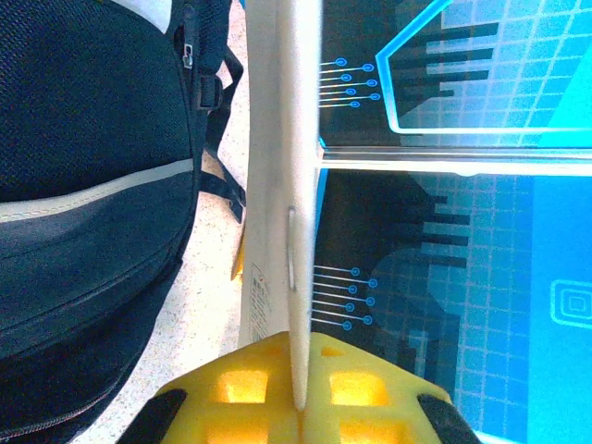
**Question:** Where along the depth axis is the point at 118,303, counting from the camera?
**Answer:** 239 mm

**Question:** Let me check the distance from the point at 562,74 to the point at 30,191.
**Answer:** 623 mm

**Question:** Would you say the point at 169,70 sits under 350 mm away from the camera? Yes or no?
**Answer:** yes

